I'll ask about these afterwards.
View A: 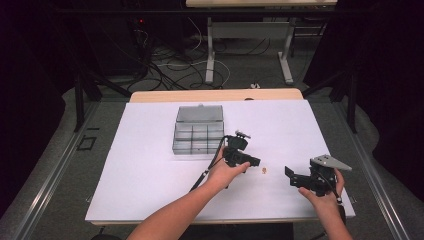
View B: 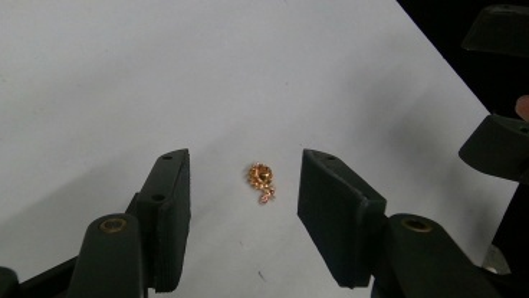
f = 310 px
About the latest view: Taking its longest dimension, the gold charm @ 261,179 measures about 2 cm.
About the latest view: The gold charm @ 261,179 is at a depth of 17 cm.
